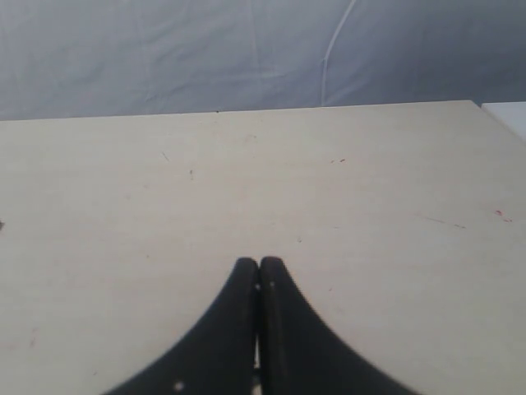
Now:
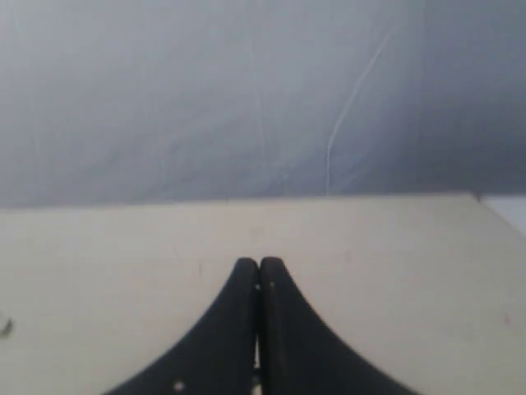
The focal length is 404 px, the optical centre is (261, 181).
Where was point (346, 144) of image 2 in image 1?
[344, 50]
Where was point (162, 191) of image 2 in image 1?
[150, 103]
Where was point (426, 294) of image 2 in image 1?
[419, 199]
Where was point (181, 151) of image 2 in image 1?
[167, 59]
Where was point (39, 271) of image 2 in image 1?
[27, 182]
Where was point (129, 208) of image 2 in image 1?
[116, 120]
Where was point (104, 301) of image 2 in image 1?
[95, 210]
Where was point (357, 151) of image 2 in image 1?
[355, 58]
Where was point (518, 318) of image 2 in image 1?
[511, 221]
